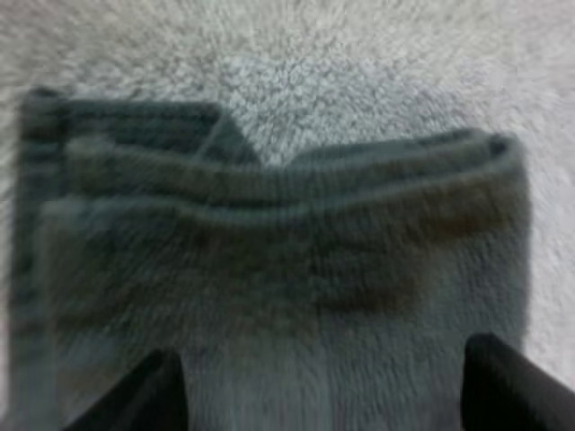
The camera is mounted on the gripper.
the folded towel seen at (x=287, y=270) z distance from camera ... 11.5 cm
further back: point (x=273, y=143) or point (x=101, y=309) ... point (x=273, y=143)
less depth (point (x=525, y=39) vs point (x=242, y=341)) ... point (x=242, y=341)
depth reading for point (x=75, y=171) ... 10.8 cm
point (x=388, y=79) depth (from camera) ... 14.2 cm
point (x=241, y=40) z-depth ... 13.5 cm
